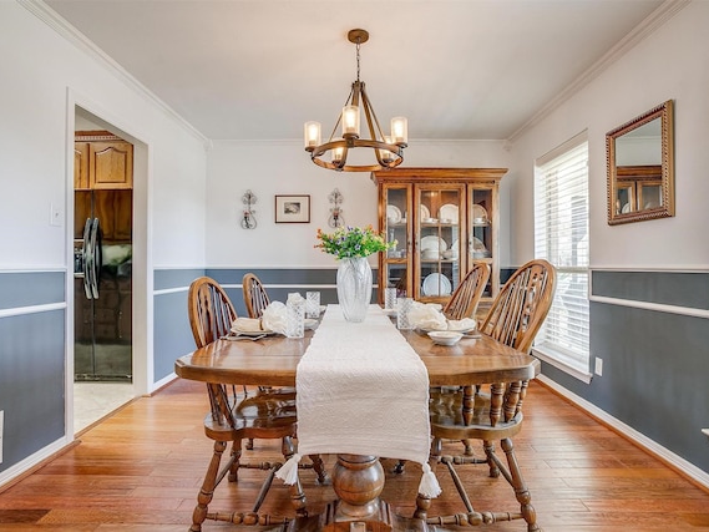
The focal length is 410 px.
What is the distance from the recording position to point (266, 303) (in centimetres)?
256

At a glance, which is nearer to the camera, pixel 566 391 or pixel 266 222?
pixel 566 391

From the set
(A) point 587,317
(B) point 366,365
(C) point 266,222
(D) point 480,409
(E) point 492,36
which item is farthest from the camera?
(C) point 266,222

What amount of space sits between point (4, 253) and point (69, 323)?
530mm

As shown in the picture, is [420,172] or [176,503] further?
[420,172]

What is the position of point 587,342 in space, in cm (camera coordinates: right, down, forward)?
(166, 54, 293)

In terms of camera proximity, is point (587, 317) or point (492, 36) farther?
point (587, 317)

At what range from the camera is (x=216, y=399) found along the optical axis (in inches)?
55.2

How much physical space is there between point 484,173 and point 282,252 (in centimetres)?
210

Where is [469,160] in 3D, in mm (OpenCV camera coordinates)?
(1177, -1088, 4205)

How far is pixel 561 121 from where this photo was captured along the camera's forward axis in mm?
3199

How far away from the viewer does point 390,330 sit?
5.34ft

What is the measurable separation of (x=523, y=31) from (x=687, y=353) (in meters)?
1.84

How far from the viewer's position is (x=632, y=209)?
2355 millimetres

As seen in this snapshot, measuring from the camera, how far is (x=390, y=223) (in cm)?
380

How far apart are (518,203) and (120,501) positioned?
12.5 feet

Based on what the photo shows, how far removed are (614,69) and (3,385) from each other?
3.70 m

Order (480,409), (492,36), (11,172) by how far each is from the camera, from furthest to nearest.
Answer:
(492,36), (11,172), (480,409)

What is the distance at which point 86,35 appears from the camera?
2.29 meters

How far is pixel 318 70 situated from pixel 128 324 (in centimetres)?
252

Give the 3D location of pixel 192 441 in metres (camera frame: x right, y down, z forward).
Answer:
(-0.92, 0.99, 2.30)

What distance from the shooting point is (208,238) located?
4231 mm

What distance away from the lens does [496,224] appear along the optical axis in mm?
3741
